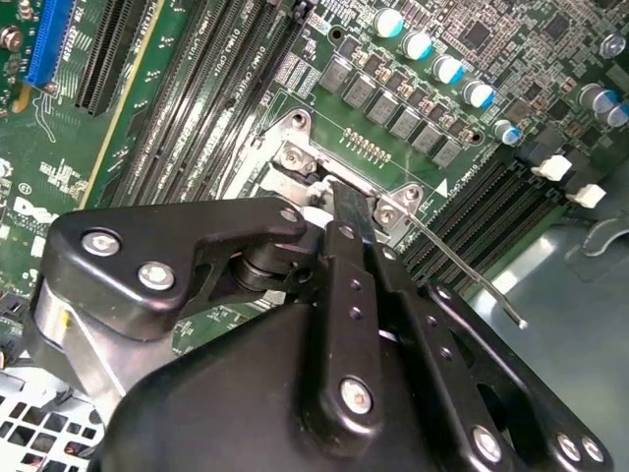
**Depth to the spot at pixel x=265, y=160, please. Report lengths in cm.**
roughly 15.5 centimetres

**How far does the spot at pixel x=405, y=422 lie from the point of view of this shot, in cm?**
roughly 7.1 centimetres

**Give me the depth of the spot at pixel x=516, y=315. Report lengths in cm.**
roughly 17.0 centimetres

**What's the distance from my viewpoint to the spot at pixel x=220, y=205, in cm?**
roughly 10.1 centimetres

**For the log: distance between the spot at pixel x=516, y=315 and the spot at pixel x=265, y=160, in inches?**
roughly 5.0 inches

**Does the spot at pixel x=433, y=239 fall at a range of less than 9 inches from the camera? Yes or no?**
yes

